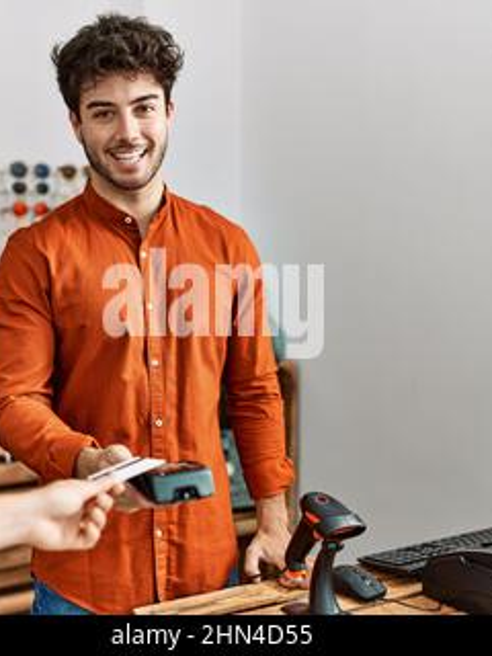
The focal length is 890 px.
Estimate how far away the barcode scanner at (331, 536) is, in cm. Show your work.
Opposite edges: (329, 494), (296, 613)
Actual size ≈ 17.6 cm
Apparent size = √((329 − 296)² + (613 − 494)²) = 123 px
Distance from the camera = focal length × actual size / apparent size = 890 × 17.6 / 123 = 127.3 cm
